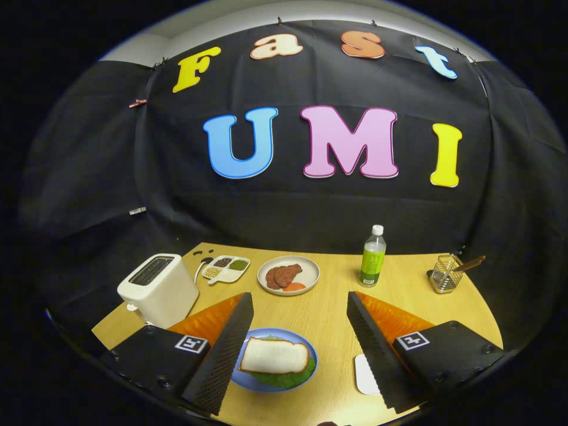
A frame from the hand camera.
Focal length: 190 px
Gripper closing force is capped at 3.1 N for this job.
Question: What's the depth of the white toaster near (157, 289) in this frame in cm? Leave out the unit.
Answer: 33.6

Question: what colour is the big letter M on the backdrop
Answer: Pink-purple

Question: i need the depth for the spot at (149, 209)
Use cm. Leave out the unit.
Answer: 91.1

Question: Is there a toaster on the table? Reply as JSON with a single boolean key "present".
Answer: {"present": true}

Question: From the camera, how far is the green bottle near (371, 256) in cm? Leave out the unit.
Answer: 46.6

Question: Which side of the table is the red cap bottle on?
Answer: The bottle's cap is white, not red, and it stands right of centre toward the back of the table.

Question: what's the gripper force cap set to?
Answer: 3.1 N

